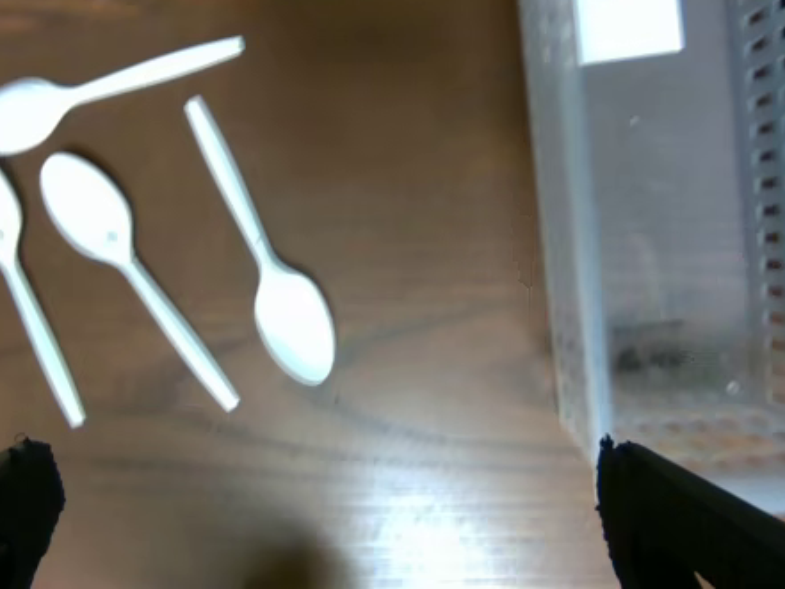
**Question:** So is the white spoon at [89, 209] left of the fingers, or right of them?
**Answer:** left

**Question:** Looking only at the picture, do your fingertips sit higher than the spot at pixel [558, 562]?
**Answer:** yes

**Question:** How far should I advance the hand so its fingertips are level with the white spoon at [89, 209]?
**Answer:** 0.230m

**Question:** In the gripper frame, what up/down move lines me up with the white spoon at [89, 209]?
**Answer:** 0.038m down

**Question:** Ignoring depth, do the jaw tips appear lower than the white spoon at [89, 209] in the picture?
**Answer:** yes

